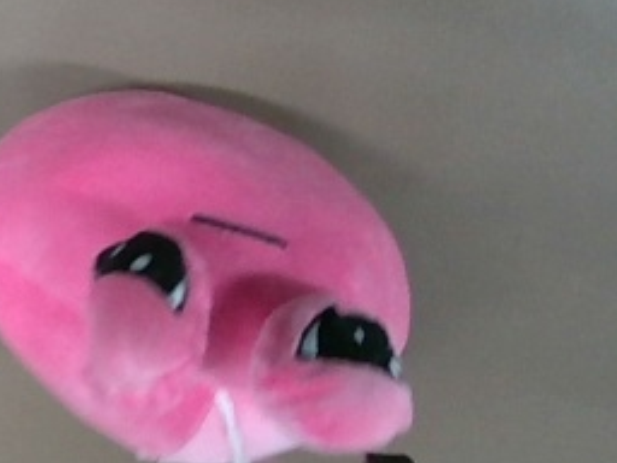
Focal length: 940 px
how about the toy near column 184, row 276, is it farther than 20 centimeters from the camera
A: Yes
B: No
A
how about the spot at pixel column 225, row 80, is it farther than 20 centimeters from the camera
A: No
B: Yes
B
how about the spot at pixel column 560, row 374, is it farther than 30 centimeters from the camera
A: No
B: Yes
B
